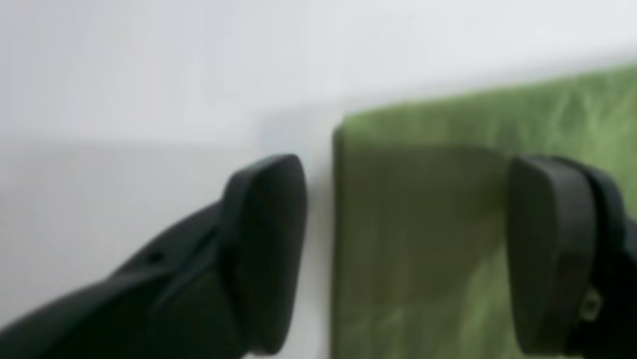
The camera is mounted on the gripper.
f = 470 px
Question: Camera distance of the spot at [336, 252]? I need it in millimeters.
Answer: 119 millimeters.

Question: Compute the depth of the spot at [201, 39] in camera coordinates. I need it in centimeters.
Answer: 12.3 centimeters.

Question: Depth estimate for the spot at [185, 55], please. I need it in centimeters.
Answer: 12.4 centimeters.

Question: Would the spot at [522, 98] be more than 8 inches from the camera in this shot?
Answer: Nope.

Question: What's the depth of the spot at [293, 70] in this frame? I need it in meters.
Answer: 0.121 meters.

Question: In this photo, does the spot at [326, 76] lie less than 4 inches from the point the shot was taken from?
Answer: Nope.

